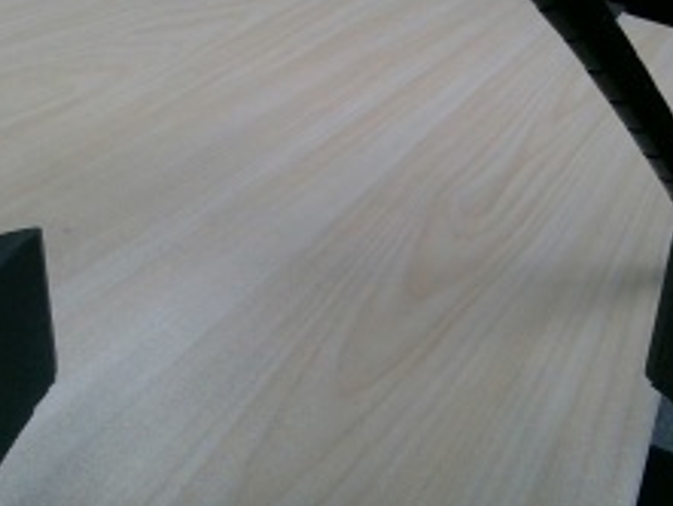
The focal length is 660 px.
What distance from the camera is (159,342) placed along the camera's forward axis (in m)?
0.169

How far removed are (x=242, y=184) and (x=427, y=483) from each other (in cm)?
12.0

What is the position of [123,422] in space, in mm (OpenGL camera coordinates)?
(-49, -38, -150)

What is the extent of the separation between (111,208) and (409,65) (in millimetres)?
182

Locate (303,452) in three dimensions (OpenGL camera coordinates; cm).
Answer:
(-0.8, -4.5, -15.2)

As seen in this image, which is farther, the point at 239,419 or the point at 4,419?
the point at 239,419

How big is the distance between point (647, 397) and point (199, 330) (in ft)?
0.392

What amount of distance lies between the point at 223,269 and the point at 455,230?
0.081m

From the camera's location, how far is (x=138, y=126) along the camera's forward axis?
248mm

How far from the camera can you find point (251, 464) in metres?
0.148

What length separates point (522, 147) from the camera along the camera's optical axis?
0.281m

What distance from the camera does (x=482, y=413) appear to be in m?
0.169

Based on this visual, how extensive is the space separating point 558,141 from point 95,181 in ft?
0.629

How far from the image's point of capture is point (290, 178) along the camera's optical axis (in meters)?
0.237

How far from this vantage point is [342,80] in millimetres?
306

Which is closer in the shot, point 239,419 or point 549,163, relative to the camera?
point 239,419

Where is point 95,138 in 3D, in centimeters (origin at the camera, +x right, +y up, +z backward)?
(-8.9, 4.2, -23.7)

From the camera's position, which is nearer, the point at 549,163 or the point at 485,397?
the point at 485,397

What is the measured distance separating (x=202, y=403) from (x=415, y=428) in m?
0.051

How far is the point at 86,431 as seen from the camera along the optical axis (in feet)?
0.480

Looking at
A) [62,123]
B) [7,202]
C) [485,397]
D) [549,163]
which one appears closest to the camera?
[485,397]

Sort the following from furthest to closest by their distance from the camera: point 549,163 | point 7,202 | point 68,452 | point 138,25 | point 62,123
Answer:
point 138,25, point 549,163, point 62,123, point 7,202, point 68,452

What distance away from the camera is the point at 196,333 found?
17.4cm
